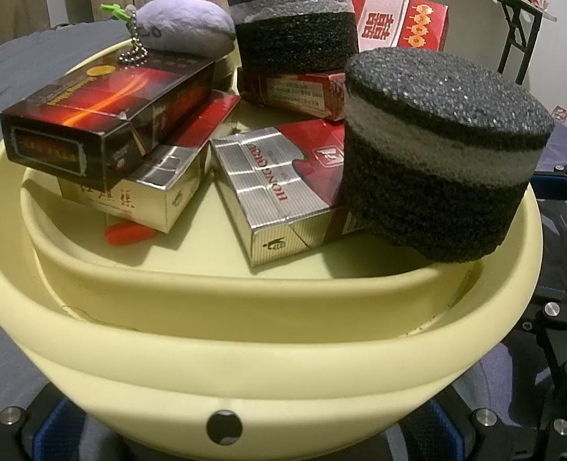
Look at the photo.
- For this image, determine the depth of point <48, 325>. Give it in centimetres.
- It's roughly 5.2 cm from the lens.
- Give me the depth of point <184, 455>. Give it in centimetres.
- Looks like 5.4 cm.
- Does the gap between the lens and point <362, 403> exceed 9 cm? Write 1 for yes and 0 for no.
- 0
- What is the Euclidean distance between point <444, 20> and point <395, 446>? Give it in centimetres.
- About 32.6 cm apart.
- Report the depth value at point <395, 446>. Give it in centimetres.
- It's roughly 8.0 cm from the lens.
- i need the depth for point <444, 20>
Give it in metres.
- 0.225 m, roughly.
